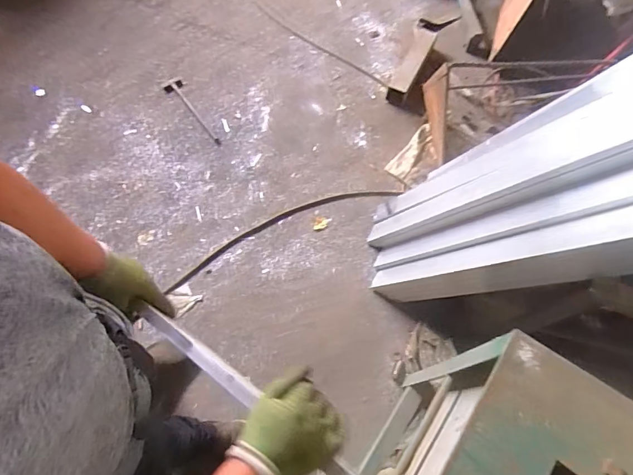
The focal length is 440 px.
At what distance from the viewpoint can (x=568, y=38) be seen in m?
1.551

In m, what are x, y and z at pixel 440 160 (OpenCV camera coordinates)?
(0.464, -0.287, 1.630)

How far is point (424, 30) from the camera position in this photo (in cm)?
183.8

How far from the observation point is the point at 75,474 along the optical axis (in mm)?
335

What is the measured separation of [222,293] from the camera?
4.830ft

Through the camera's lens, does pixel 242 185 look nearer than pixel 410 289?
No

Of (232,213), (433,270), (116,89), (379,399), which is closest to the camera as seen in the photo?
(433,270)

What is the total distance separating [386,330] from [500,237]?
0.545 metres

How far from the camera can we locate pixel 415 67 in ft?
5.609

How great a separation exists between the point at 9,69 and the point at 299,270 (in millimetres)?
1528

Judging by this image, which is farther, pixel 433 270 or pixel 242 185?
pixel 242 185

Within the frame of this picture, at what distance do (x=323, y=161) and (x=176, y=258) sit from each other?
0.639 meters

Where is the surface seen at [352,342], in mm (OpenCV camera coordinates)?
(116, 336, 1400)

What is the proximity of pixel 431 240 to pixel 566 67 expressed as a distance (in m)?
0.801

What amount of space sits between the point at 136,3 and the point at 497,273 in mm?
1897

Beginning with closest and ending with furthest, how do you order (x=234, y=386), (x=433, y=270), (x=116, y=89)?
(x=234, y=386) → (x=433, y=270) → (x=116, y=89)

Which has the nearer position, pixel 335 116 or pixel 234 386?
pixel 234 386

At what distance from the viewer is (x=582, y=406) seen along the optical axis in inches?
25.74

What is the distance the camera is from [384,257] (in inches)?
57.29

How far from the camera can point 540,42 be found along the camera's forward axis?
161.3 cm

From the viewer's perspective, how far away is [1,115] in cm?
172.9

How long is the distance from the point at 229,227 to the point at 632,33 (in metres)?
1.502

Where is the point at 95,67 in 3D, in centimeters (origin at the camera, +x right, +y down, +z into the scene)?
(-91.6, -70.6, 180.6)
